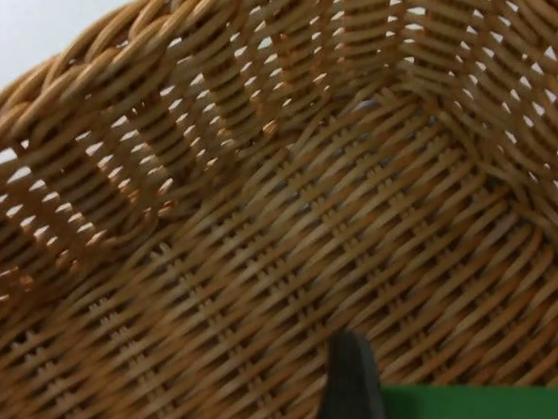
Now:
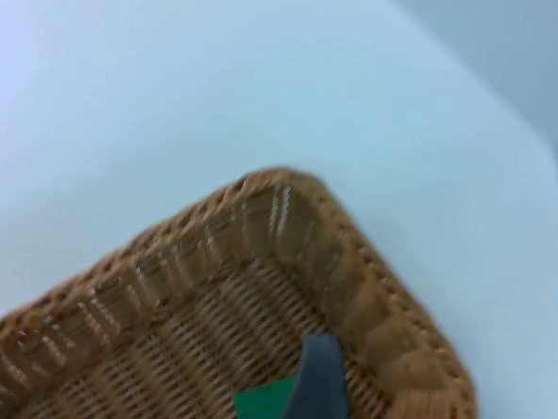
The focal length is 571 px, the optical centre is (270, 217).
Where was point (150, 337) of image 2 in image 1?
[160, 249]
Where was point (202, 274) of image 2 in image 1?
[252, 122]
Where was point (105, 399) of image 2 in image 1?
[78, 369]
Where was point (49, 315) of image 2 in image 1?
out of view
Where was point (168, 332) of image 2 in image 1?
[195, 237]
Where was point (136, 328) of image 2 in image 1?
[129, 230]
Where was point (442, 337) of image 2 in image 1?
out of view
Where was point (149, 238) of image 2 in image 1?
[122, 23]
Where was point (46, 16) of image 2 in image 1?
out of view
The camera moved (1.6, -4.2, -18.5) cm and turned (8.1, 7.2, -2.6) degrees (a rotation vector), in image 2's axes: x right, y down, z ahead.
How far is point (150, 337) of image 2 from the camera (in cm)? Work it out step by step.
Match in image 1: (160, 249)
Lens distortion: small
Without the rotation = (160, 249) rotated by (-8.1, -7.2, 2.6) degrees = (77, 327)
Parallax in x = 77 − 150 = -73 px
Pixels from centre = 77 − 270 = -193 px
Depth = (focal length × move right − pixels from centre × move ahead) ÷ parallax = (571 × 1.6 − (-193) × (-18.5)) ÷ (-73) = (913.6 − 3570.5) ÷ (-73) = -2656.9 ÷ (-73) = 36.4 cm
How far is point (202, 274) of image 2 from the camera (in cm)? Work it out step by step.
Match in image 1: (252, 122)
Lens distortion: small
Without the rotation = (252, 122) rotated by (-8.1, -7.2, 2.6) degrees = (183, 201)
Parallax in y = 201 − 274 = -73 px
Pixels from centre = 201 − 217 = -16 px
Depth = (focal length × move down − pixels from centre × move ahead) ÷ parallax = (571 × (-4.2) − (-16) × (-18.5)) ÷ (-73) = (-2398.2 − 296) ÷ (-73) = -2694.2 ÷ (-73) = 36.9 cm
